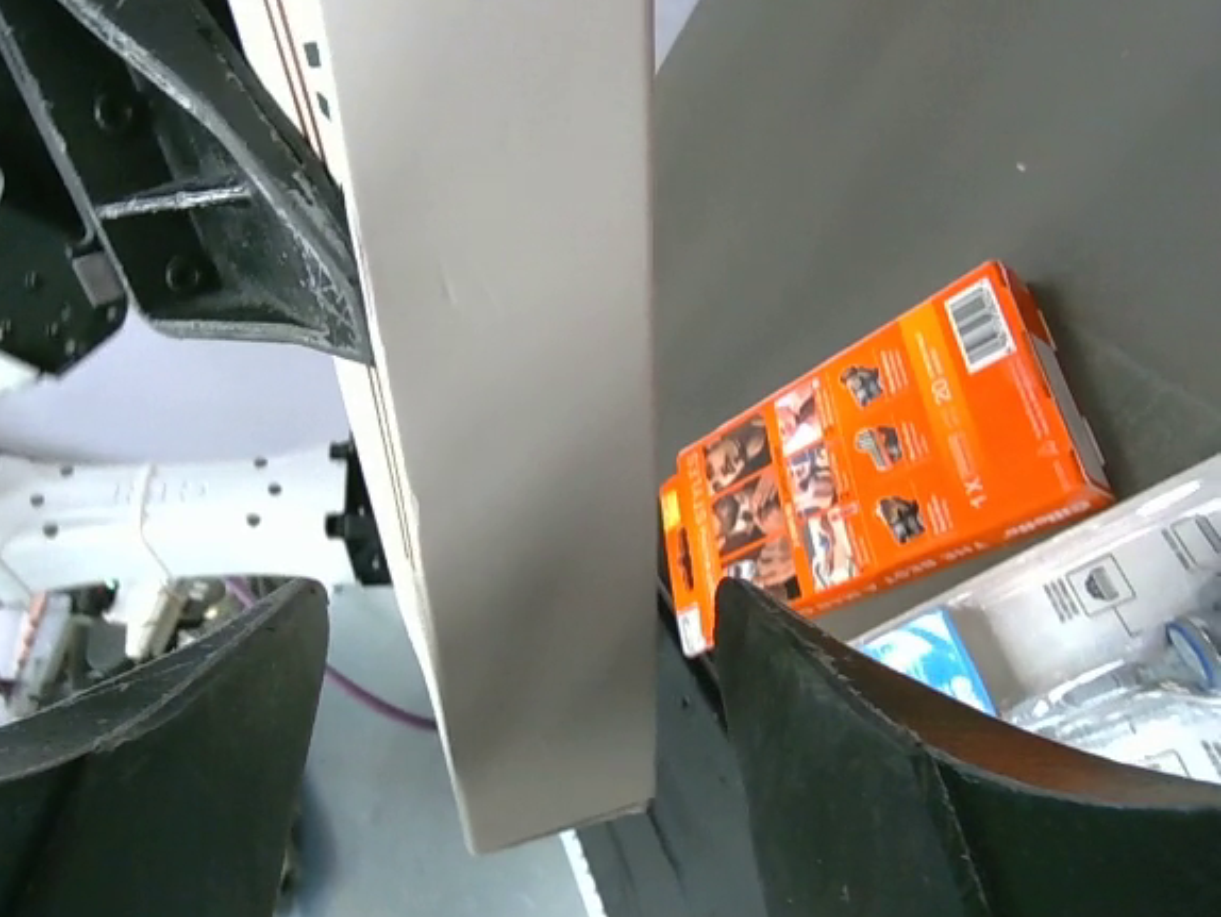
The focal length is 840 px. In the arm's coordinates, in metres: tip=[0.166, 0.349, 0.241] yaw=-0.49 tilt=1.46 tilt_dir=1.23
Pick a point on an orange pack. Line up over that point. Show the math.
Orange pack: pixel (934, 443)
Going straight down, the gripper lands at: (1080, 748)
Offset right in the picture ≈ -0.008 m
Offset up in the picture ≈ 0.110 m
Picture right, in the arm's axes = (cos(yaw), sin(yaw)) = (cos(-0.49), sin(-0.49)) = (0.882, -0.471)
Picture up, in the arm's axes = (-sin(yaw), cos(yaw)) = (0.471, 0.882)
Move = offset right · picture right + offset up · picture up = -0.008 · (0.882, -0.471) + 0.110 · (0.471, 0.882) = (0.045, 0.101) m
Target = tip + move = (0.166, 0.349) + (0.045, 0.101) = (0.211, 0.450) m
Length of the move = √(0.045² + 0.101²) = 0.111 m
Lined up already (within 0.02 m)? 0.111 ≥ 0.02, so no
